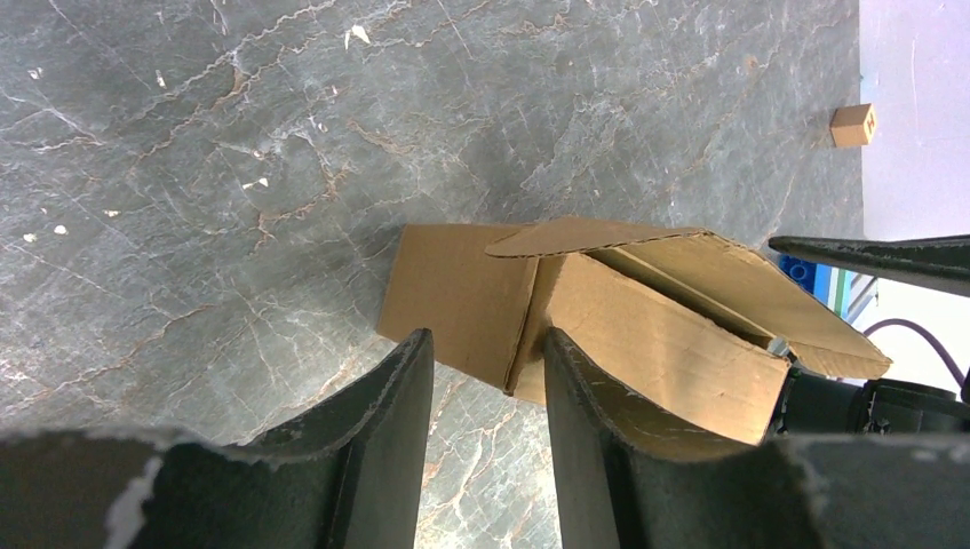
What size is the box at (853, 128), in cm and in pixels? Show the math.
Physical size ≈ 4.1 cm
Edge pixels: (850, 106), (857, 146)
Apparent size = sqrt((857 - 850)^2 + (146 - 106)^2) = 41 px
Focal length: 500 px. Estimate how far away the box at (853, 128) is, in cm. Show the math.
Distance = focal length * physical size / apparent size = 500 * 4.1 / 41 = 50.0 cm
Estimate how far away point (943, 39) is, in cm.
51.9
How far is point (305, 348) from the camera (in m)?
0.198
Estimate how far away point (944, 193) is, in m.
0.567
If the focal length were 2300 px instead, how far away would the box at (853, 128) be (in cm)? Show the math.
Distance = focal length * physical size / apparent size = 2300 * 4.1 / 41 = 230.0 cm
